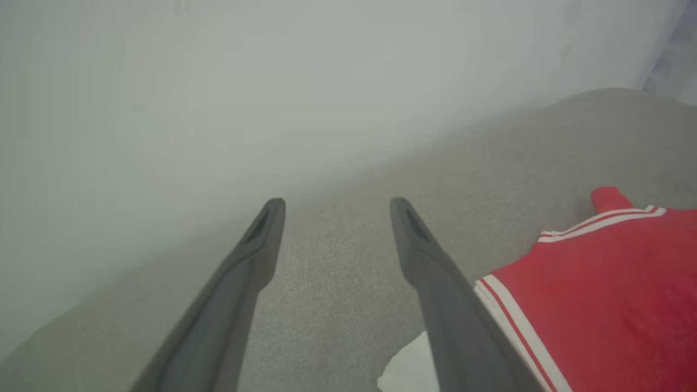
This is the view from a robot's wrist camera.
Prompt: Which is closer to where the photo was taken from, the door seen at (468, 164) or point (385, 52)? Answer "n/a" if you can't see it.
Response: n/a

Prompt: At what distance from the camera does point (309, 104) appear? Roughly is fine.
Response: Approx. 435 mm.

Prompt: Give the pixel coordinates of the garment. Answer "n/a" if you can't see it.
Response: (599, 294)

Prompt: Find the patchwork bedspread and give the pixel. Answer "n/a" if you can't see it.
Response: n/a

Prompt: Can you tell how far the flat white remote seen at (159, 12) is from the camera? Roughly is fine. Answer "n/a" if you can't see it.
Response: n/a

